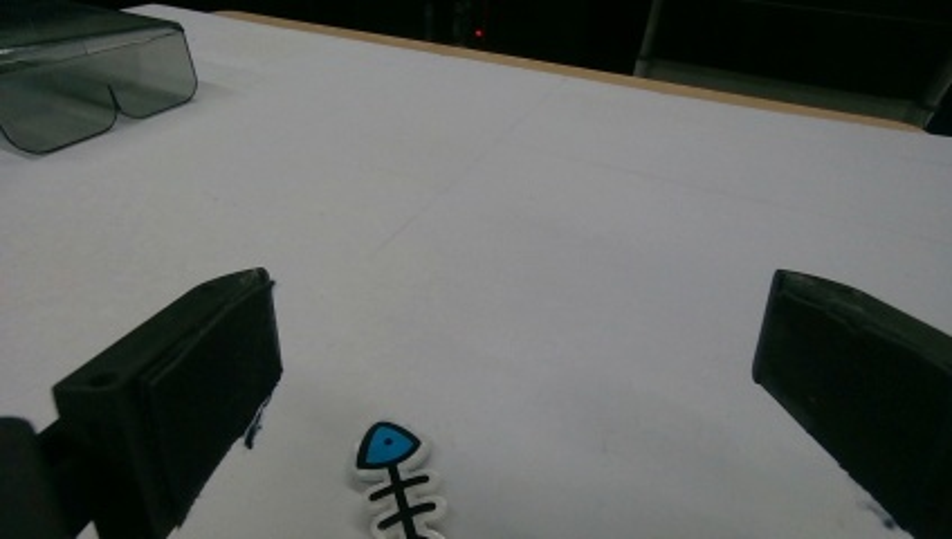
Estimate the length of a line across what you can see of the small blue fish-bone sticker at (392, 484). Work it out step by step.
Real span ≈ 1.7 cm
Endpoints: (367, 492), (432, 474)
Span in the image = √((432 − 367)² + (492 − 474)²) = 67 px
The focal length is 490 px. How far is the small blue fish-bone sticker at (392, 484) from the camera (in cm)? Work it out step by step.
Depth = focal length × real span / span in the image = 490 × 1.7 / 67 = 12.4 cm
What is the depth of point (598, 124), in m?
0.332
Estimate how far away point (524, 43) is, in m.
1.729
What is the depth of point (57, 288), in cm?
18.8
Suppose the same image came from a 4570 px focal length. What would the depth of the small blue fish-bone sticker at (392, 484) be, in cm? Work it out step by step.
Depth = focal length × real span / span in the image = 4570 × 1.7 / 67 = 116.0 cm
